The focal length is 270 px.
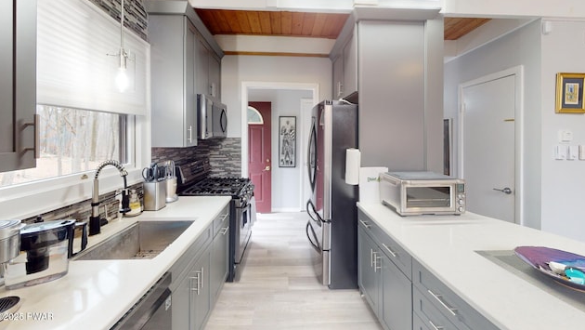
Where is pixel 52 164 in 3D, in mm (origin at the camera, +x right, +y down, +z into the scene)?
(-1259, -5, 1394)

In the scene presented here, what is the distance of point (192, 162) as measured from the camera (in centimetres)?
309

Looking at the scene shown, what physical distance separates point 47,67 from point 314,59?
9.46ft

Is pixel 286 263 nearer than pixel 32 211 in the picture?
No

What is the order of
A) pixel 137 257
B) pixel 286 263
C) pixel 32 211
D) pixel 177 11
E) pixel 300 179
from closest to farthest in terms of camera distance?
1. pixel 32 211
2. pixel 137 257
3. pixel 177 11
4. pixel 286 263
5. pixel 300 179

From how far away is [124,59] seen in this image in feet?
4.77

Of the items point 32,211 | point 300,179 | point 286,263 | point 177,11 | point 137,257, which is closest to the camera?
point 32,211

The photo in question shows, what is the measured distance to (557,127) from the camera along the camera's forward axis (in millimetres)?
2399

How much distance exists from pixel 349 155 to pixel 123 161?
182 cm

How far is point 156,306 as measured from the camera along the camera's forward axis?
107 cm

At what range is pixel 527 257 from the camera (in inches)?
43.4

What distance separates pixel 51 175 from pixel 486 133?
3773 mm

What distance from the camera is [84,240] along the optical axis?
1.27 m

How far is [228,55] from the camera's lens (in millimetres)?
3523

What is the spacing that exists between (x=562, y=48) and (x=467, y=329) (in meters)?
2.80

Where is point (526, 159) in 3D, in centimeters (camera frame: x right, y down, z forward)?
(222, -5, 254)

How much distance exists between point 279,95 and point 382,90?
315cm

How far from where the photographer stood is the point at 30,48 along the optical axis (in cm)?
86

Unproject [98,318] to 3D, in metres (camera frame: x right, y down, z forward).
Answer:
(-0.58, 0.46, 0.80)

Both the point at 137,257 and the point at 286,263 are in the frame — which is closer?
the point at 137,257

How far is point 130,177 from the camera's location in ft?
6.59

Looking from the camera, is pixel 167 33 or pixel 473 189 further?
pixel 473 189

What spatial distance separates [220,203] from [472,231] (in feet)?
5.94
